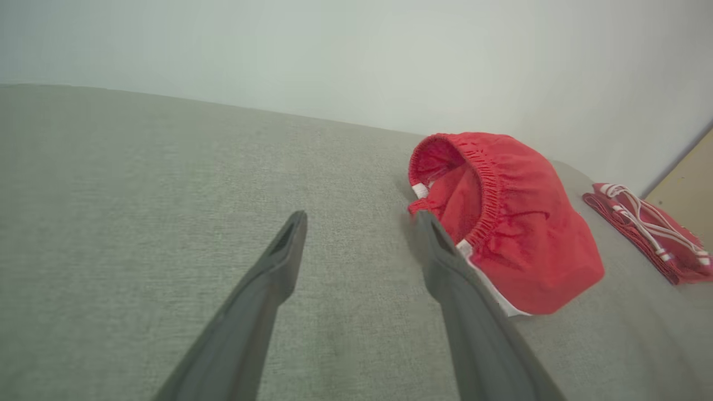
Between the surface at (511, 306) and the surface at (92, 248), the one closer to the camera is the surface at (92, 248).
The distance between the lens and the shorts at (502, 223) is 8.1 inches.
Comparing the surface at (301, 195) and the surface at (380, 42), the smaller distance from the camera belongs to the surface at (301, 195).
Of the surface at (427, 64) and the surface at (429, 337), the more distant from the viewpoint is the surface at (427, 64).
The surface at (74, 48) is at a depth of 16.2 inches.
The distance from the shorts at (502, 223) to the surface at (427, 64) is 19.5 inches.
